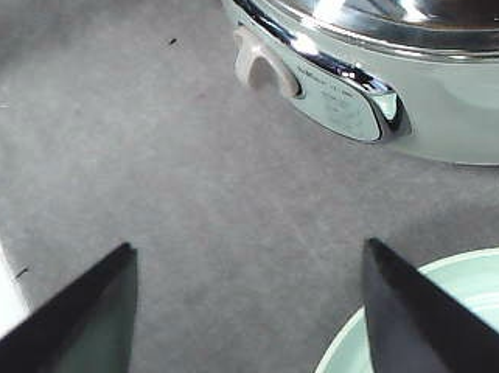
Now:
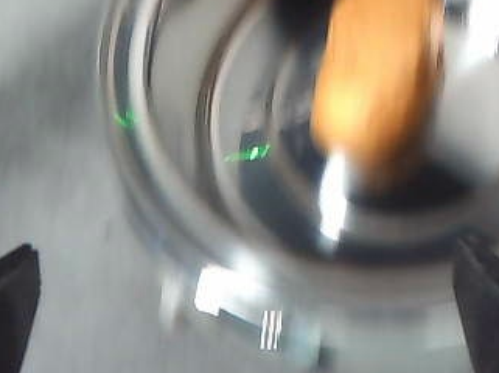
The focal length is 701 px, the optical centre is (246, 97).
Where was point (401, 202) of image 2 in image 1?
[478, 11]
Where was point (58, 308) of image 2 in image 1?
[124, 106]
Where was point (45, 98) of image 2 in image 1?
out of view
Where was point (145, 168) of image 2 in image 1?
out of view
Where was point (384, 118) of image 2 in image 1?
out of view
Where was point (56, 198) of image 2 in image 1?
[126, 8]
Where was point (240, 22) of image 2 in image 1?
out of view
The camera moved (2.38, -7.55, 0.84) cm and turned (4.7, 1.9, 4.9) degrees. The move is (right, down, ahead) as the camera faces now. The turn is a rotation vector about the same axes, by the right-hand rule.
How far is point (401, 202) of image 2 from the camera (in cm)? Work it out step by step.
Same point in image 1: (478, 11)
Lens distortion: small
Corrected for the turn = (478, 11) rotated by (-4.7, -1.9, -4.9) degrees = (445, 51)
Parallax in y = 51 - 202 = -151 px
Pixels from centre = 51 - 97 = -46 px
Depth = (focal length * move down - pixels from centre * move ahead) / parallax = (701 * (-7.55) - (-46) * 0.84) / (-151) = (-5292.55 - (-38.64)) / (-151) = -5253.91 / (-151) = 34.8 cm
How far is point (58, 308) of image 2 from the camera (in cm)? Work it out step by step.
Same point in image 1: (124, 106)
Lens distortion: small
Corrected for the turn = (124, 106) rotated by (-4.7, -1.9, -4.9) degrees = (103, 175)
Parallax in y = 175 - 308 = -133 px
Pixels from centre = 175 - 97 = 78 px
Depth = (focal length * move down - pixels from centre * move ahead) / parallax = (701 * (-7.55) - 78 * 0.84) / (-133) = (-5292.55 - 65.52) / (-133) = -5358.07 / (-133) = 40.3 cm
